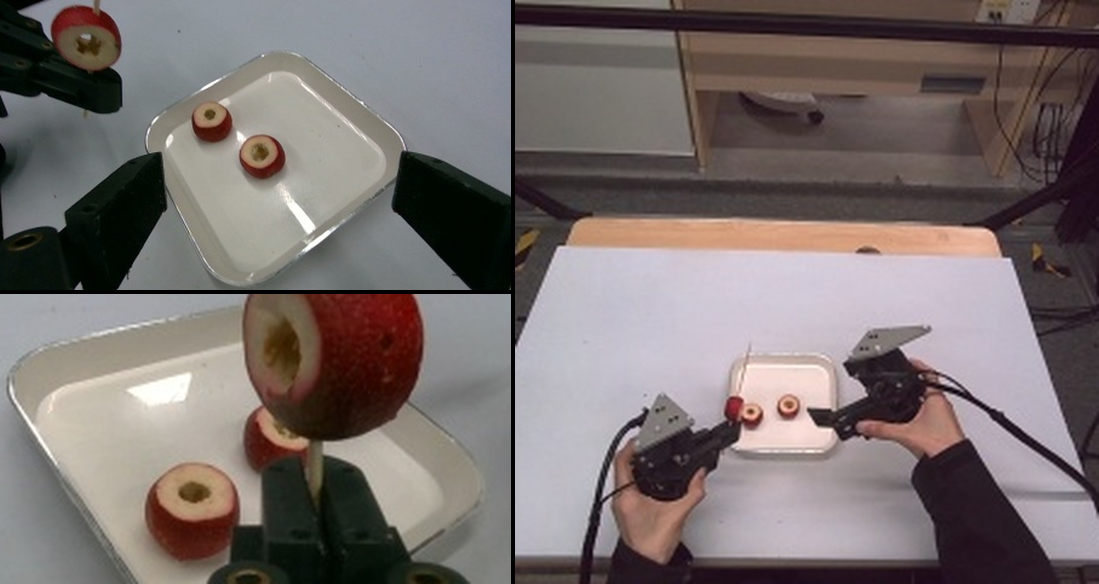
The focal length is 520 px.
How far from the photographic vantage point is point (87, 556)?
16.4 centimetres

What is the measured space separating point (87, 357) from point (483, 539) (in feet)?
0.60

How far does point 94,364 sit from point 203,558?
0.340 ft

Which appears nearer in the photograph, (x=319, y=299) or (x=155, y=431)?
(x=319, y=299)

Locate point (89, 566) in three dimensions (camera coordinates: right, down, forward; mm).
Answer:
(-53, 40, 161)

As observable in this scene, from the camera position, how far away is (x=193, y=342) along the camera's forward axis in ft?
0.83

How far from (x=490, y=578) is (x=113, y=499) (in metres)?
0.14

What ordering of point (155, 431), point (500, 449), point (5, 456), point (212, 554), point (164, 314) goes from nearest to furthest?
point (212, 554) → point (5, 456) → point (155, 431) → point (500, 449) → point (164, 314)

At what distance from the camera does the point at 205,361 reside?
252 mm

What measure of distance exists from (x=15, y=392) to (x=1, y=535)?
2.14 inches

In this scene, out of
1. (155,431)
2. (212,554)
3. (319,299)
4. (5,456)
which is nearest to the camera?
(319,299)

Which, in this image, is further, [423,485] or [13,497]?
[423,485]

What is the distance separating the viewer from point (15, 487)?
0.18 meters

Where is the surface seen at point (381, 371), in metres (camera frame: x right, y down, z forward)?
(0.016, -0.009, 0.067)

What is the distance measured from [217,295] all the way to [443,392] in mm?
141

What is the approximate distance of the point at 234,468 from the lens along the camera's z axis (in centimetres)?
20.4

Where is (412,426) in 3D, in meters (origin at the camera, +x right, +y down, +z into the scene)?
(0.070, -0.006, 0.232)

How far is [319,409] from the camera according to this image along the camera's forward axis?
2.82 inches

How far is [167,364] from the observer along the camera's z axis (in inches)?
9.63

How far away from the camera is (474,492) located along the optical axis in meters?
0.20

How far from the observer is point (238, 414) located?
9.05 inches
